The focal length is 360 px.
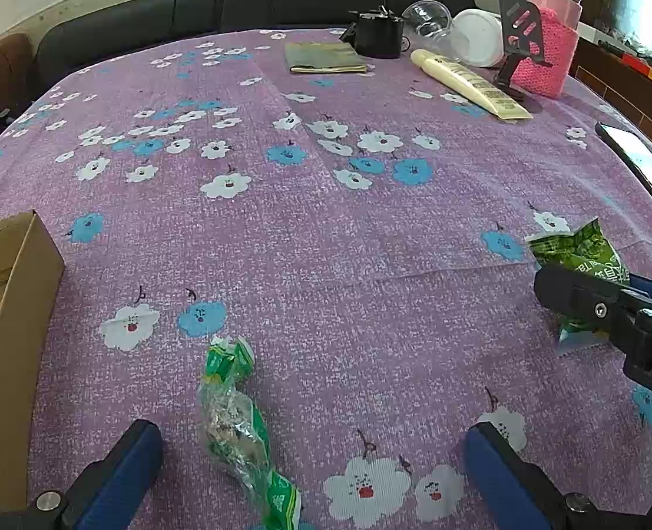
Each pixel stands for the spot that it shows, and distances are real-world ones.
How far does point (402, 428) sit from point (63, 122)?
41.6cm

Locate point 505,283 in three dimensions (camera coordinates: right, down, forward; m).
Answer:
(0.083, 0.006, 0.153)

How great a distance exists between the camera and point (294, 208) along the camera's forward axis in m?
0.179

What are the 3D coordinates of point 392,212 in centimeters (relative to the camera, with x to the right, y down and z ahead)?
(3.3, -2.7, 17.9)

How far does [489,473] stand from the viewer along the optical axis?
0.267 feet

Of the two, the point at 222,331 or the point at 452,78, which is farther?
the point at 452,78

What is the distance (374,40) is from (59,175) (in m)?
0.363

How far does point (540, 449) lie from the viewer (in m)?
0.101

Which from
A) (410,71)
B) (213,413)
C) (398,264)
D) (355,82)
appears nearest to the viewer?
(213,413)

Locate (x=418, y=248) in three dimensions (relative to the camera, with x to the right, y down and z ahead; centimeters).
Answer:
(4.3, -0.8, 16.4)

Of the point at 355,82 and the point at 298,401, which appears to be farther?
the point at 355,82

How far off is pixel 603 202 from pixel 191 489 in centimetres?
30.4

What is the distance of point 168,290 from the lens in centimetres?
14.4

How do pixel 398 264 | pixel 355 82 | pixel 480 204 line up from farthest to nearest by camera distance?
pixel 355 82
pixel 480 204
pixel 398 264

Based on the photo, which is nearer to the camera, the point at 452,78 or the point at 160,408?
the point at 160,408

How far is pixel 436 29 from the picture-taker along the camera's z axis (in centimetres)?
37.1

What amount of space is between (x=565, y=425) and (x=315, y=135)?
0.214 m

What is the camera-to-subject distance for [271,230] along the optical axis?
0.168 m

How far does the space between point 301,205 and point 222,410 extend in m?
0.114

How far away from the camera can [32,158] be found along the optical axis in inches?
9.37

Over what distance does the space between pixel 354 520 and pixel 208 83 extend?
0.369 m

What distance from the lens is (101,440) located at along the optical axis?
0.322 ft

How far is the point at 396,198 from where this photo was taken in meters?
0.188
